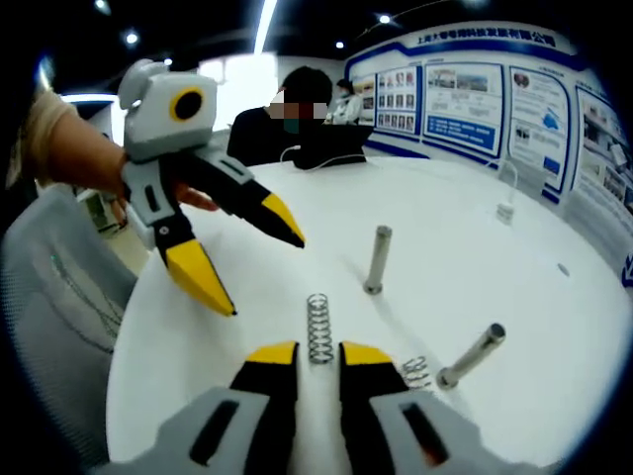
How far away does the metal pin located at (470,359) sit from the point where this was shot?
75 mm.
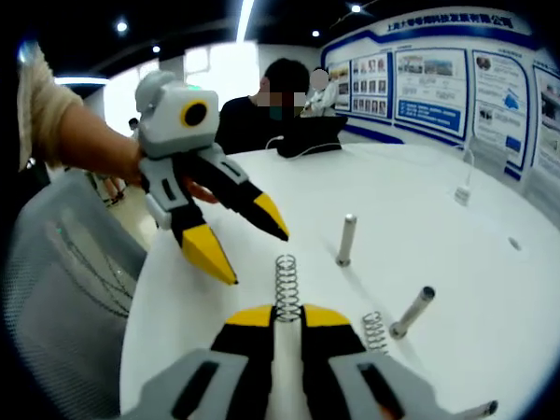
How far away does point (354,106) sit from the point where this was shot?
3097 mm.
